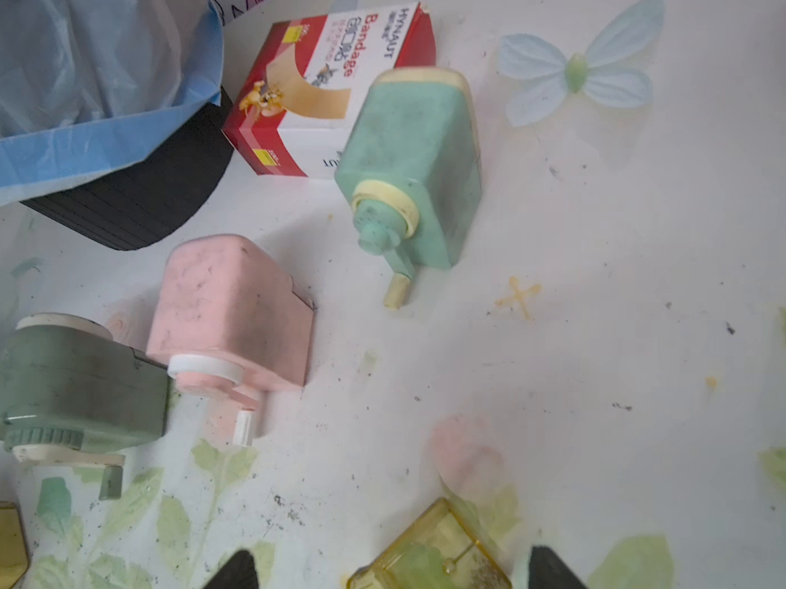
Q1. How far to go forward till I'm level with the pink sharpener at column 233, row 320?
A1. 0.105 m

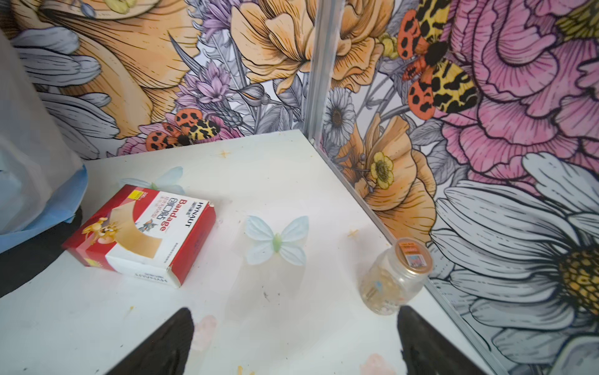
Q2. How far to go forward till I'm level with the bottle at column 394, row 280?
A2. 0.095 m

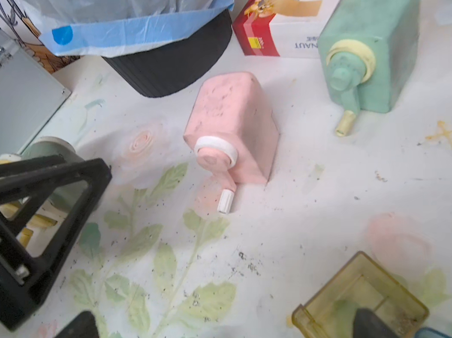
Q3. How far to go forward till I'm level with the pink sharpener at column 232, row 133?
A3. 0.136 m

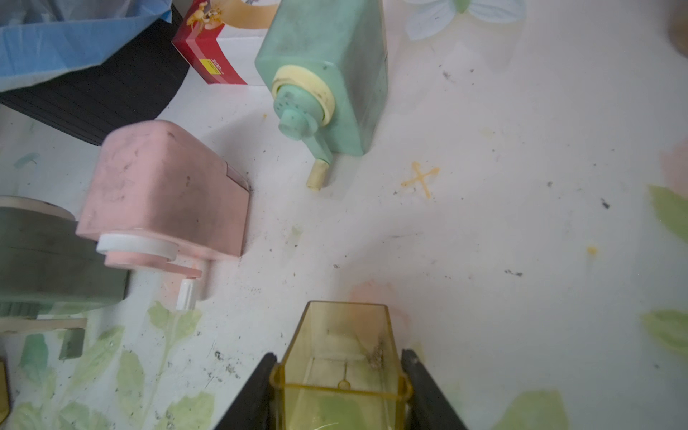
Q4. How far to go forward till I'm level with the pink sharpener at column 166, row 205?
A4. 0.051 m

